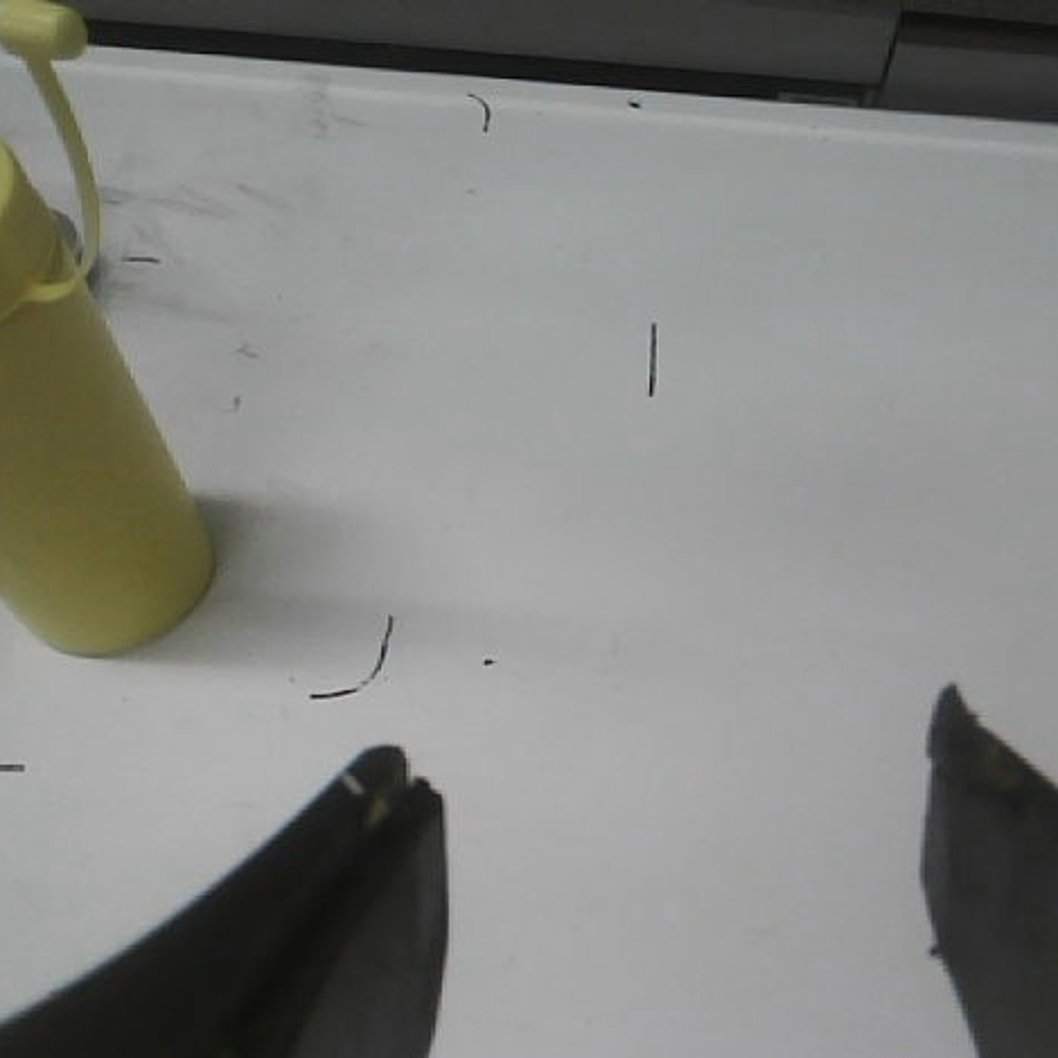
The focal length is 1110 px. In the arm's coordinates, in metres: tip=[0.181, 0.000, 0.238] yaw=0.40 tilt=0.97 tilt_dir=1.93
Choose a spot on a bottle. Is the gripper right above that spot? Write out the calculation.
Bottle: pixel (68, 508)
Where the gripper would land: below the image
Error right in the image ≈ -0.153 m
Error up in the image ≈ 0.133 m
Image right, in the arm's axes = (cos(yaw), sin(yaw)) = (cos(0.40), sin(0.40)) = (0.921, 0.389)
Image up, in the arm's axes = (-sin(yaw), cos(yaw)) = (-0.389, 0.921)
Move = error right × image right + error up × image up = -0.153 × (0.921, 0.389) + 0.133 × (-0.389, 0.921) = (-0.193, 0.063) m
New position = tip + move = (0.181, 0.000) + (-0.193, 0.063) = (-0.012, 0.063) m
Length of the move = √((-0.193)² + 0.063²) = 0.203 m
Lined up (within 0.02 m)? 0.203 ≥ 0.02, so no
